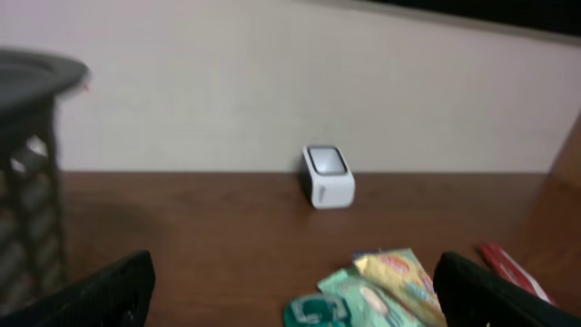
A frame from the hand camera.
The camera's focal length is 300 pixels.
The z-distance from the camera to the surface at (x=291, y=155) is 68.2 centimeters.
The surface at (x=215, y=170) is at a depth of 65.5 centimeters.
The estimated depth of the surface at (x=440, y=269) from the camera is 9.3 centimeters.
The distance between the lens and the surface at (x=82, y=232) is 43.4 centimeters.
